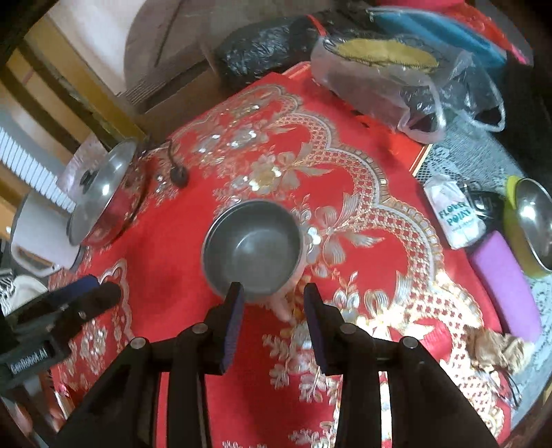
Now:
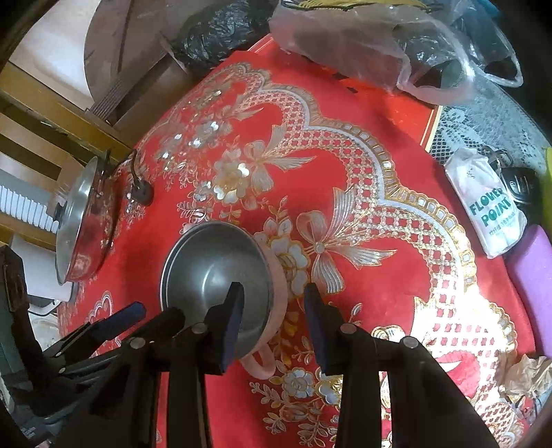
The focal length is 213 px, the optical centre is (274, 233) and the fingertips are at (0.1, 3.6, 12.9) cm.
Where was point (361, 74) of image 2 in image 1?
[373, 114]
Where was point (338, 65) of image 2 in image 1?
[358, 105]
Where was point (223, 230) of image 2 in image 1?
[265, 206]
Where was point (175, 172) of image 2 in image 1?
[213, 164]
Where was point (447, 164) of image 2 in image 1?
[426, 184]
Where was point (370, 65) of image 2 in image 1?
[381, 109]
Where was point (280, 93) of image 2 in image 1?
[309, 118]
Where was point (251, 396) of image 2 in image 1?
[261, 350]
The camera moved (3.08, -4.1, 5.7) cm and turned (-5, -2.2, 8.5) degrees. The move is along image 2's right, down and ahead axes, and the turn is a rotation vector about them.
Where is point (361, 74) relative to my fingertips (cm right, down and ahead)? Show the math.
In image 1: (373, 114)
Lens distortion: too large to triangulate
Estimated depth: about 16.7 cm
Right of the camera: about 9.4 cm
Down from the camera: about -17.1 cm
From the fingertips = (right, down, depth) - fingertips = (9.4, -17.1, 16.7) - (0.1, 3.6, 12.9) = (9.3, -20.7, 3.8) cm
Is that point where the fingertips would close? no
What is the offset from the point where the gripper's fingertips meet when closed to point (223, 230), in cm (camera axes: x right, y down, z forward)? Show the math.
In image 1: (265, 206)
Lens distortion: small
Without the rotation = (265, 206) rotated by (5, 2.2, -8.5) degrees = (268, 188)
Shift in x = 268 - 223 = 45 px
Pixels from centre = 268 - 274 = -6 px
Depth = (focal length * move right - pixels from centre * move ahead) / shift = (213 * 3.08 - (-6) * 5.7) / 45 = (656.04 - (-34.2)) / 45 = 690.24 / 45 = 15.3 cm
Right of the camera = (x - centre x) * depth / focal length = (223 - 274) * 15.3 / 213 = -3.7 cm
Down from the camera = (y - centre y) * depth / focal length = (230 - 233) * 15.3 / 213 = -0.2 cm
From the fingertips = (right, down, depth) - fingertips = (-3.7, -0.2, 15.3) - (0.1, 3.6, 12.9) = (-3.8, -3.8, 2.4) cm
Is that point where the fingertips would close? no
